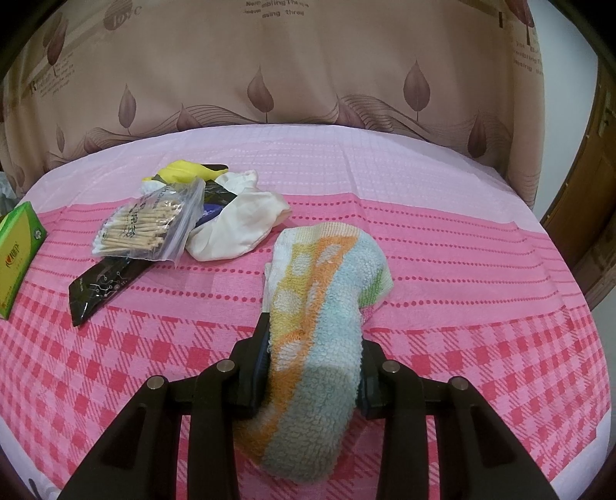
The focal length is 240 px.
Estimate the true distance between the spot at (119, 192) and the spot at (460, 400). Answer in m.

0.434 m.

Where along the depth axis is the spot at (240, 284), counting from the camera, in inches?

7.6 in.

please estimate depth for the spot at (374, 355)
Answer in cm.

8.6 cm.

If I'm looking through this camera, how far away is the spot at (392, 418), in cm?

5.5 cm.

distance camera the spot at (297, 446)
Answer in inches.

2.4 in.

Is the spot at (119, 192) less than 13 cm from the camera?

No.

